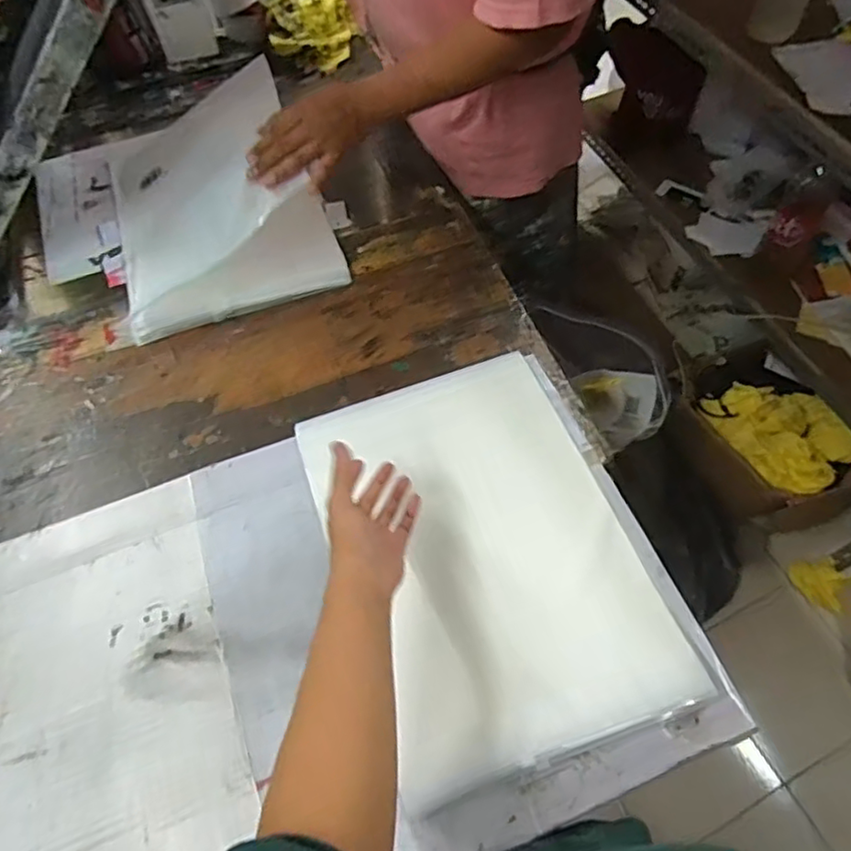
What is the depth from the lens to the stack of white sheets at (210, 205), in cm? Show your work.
Edges: (254, 59), (322, 291)
Physical span across the view ~ 34.4 cm
Span in pixels = sqrt((322 - 254)**2 + (291 - 59)**2) = 242 px
Focal length ~ 630 px
Depth = focal length * physical span / span in pixels = 630 * 34.4 / 242 = 89.6 cm
